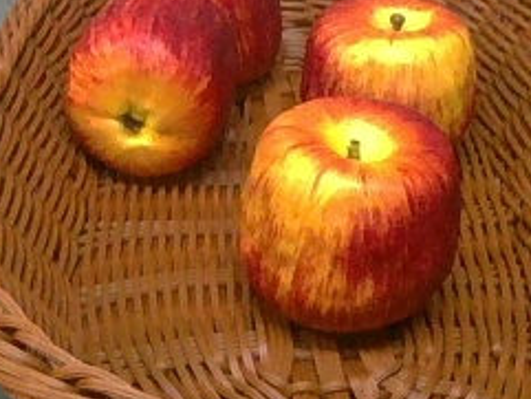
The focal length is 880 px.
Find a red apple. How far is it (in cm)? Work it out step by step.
Location: (148, 93)
Edges: (67, 79), (234, 79)
Span in pixels = 234 - 67 = 167 px
Physical span ~ 6.3 cm
Depth = focal length * physical span / span in pixels = 880 * 6.3 / 167 = 33.2 cm
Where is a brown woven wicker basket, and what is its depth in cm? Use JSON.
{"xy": [91, 289], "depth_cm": 29.5}
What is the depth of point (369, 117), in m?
0.272
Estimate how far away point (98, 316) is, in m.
0.284
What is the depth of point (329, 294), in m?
0.255
